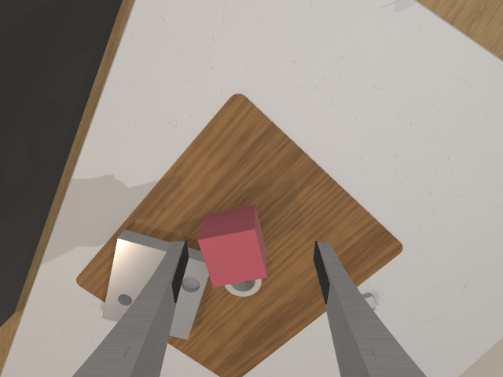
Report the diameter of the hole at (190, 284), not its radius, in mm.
24
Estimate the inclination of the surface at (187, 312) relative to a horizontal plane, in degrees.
0
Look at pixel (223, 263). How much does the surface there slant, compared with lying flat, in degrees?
0
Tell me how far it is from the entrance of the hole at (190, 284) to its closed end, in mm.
8
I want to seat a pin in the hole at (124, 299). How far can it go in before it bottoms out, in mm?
15
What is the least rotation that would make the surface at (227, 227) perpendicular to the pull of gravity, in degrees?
90
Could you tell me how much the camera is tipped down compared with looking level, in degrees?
69
